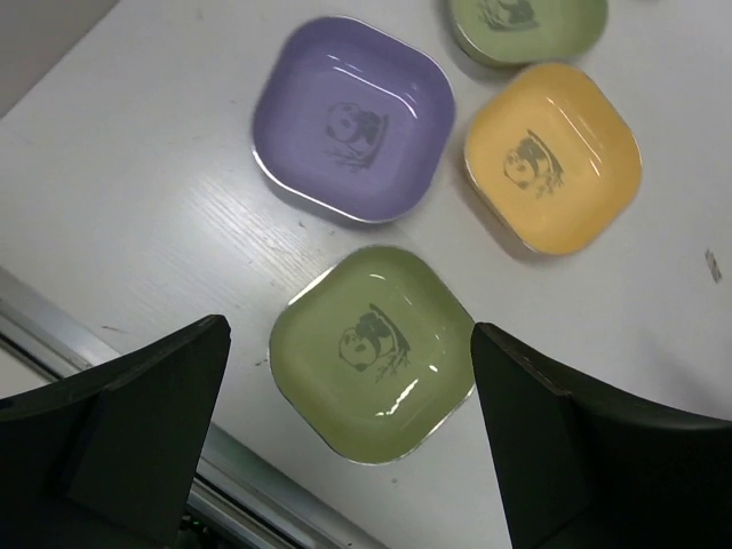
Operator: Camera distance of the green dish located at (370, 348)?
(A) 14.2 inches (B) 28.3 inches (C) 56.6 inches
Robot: A
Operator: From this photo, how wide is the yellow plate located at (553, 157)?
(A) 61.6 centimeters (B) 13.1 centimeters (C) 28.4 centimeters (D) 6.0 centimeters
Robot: B
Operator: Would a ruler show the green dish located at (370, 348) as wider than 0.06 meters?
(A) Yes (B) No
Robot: A
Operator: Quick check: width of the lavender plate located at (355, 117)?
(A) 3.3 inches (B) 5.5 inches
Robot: B
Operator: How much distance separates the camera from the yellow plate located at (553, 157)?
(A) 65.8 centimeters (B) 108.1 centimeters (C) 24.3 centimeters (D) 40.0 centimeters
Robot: D
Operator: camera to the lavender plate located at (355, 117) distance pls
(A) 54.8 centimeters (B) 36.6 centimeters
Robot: B
